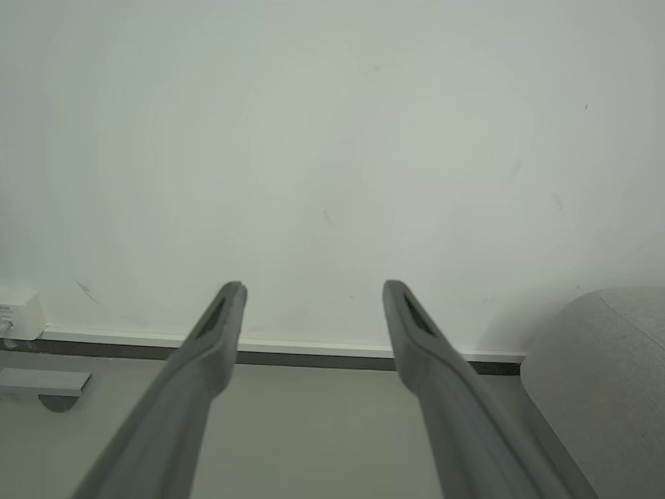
### Say the depth of the spot at <642, 397>.
456 mm.

### what is distance of the spot at <364, 433> to the camera
648 mm.

### Which one is more distant from the lens: the spot at <321, 158> or the spot at <454, 398>?
The spot at <321, 158>.

### does the spot at <256, 193> sit further than 400 mm away from the lens
True or false?
True.

### Say the depth of the spot at <22, 425>.
535 mm.

### please estimate depth for the spot at <366, 57>
521 mm.

### I'd like to know the distance between the spot at <454, 398> and the spot at <642, 397>.
575 mm.

